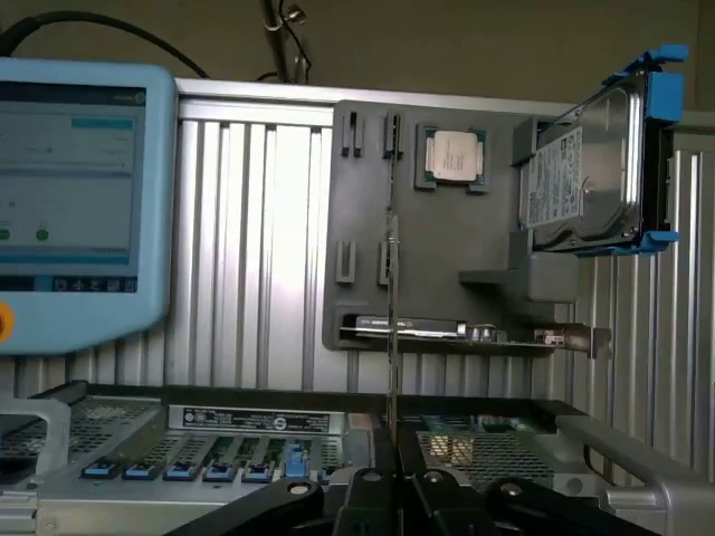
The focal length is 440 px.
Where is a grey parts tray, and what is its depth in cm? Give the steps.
Position in the image: (455, 200)
Edge pixels: (328, 224), (514, 228)
Size in pixels = √((514 - 328)² + (228 - 224)²) = 186 px
Physical size ≈ 16.6 cm
Distance = focal length · physical size / size in pixels = 440 · 16.6 / 186 = 39.3 cm
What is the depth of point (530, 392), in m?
0.40
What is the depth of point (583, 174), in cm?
29.3
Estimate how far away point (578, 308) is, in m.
0.40
